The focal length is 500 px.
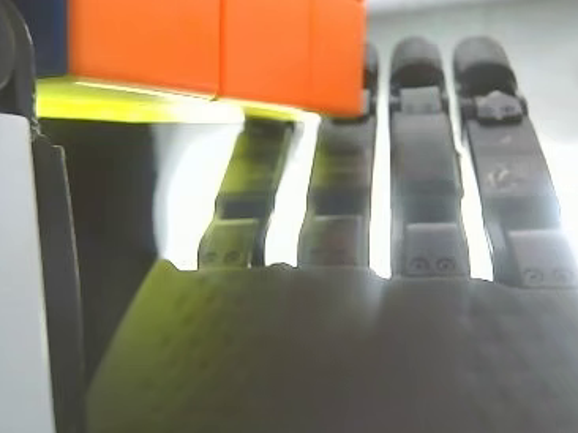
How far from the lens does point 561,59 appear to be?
29.1 centimetres

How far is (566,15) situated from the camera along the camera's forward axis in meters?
0.287

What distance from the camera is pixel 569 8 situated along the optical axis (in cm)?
28.5

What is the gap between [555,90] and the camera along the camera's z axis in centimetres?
29.5
